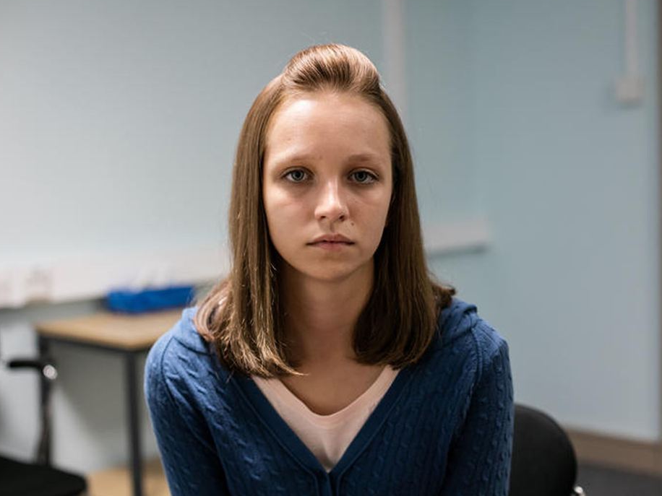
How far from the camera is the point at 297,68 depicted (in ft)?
3.79

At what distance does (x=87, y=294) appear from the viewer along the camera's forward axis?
283cm

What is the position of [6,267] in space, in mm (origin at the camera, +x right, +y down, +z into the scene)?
(-885, 53, 2619)

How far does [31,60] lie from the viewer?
2591mm

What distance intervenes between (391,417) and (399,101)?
2403 millimetres

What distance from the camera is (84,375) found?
2.91 metres

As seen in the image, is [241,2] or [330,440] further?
[241,2]

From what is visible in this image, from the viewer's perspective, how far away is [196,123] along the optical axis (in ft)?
9.68

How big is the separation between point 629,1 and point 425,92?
0.81 meters

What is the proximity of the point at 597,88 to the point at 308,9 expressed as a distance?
1417 millimetres

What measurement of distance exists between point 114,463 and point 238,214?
2.01m

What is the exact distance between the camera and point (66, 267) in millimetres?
2759

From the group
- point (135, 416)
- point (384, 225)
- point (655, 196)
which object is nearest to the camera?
point (384, 225)

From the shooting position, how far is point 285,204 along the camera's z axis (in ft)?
3.70

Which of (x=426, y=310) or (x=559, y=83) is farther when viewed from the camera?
(x=559, y=83)

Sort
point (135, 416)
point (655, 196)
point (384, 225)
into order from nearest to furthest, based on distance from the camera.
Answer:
point (384, 225) → point (135, 416) → point (655, 196)

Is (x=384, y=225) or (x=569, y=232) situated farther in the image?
(x=569, y=232)

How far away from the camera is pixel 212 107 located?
2906 millimetres

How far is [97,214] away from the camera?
2833mm

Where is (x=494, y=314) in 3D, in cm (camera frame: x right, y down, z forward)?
(66, 27, 386)

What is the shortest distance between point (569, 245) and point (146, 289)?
166cm

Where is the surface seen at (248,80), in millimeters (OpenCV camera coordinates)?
(-231, -473, 2693)

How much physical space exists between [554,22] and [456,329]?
2.57 meters
